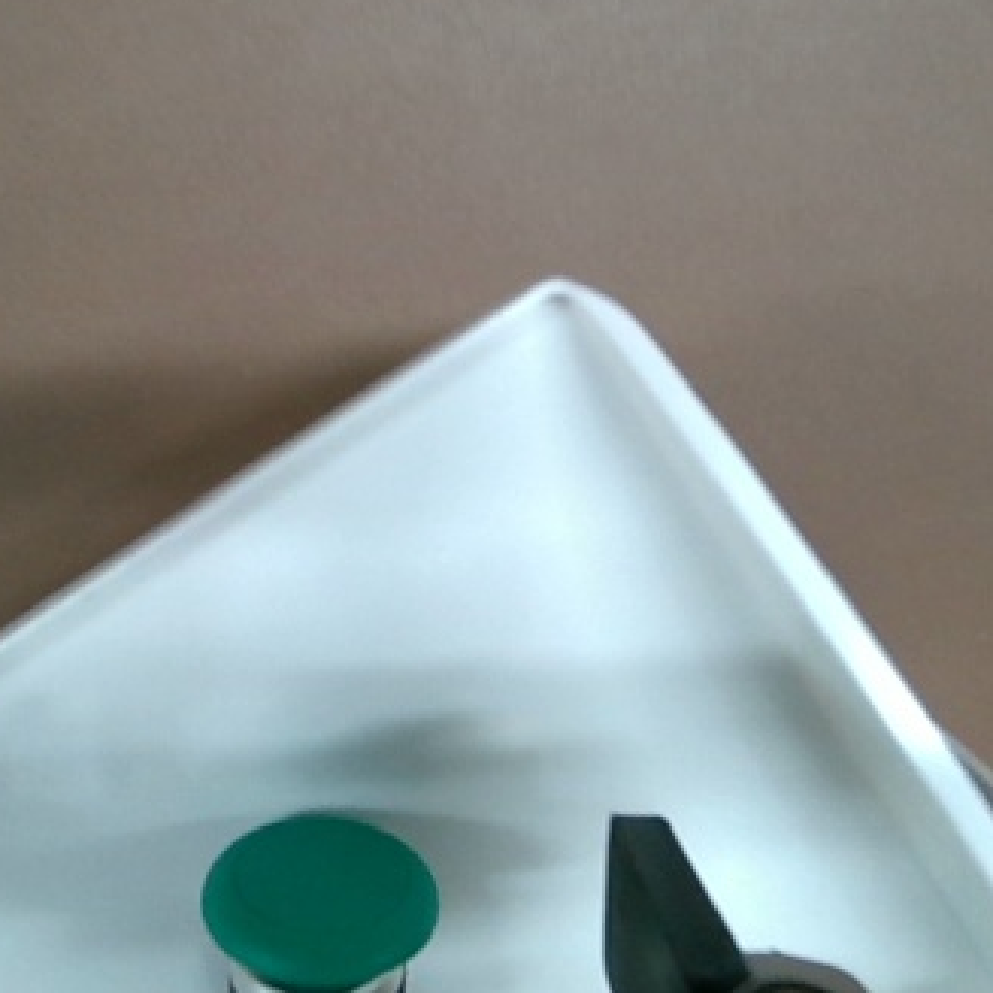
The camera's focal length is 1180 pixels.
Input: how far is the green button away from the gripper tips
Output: Looks like 3.0 centimetres.
